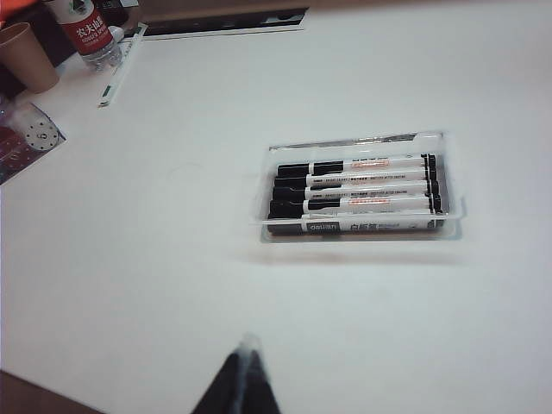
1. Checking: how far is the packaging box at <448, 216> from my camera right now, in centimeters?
Approximately 30.5cm.
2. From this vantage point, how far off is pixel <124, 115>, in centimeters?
The camera is 55.8cm from pixel <124, 115>.
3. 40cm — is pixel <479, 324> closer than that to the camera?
yes
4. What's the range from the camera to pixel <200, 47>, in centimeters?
Around 64.2cm.
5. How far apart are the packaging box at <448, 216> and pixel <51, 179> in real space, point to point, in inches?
~18.2in
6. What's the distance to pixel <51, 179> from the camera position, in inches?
Roughly 19.5in from the viewpoint.
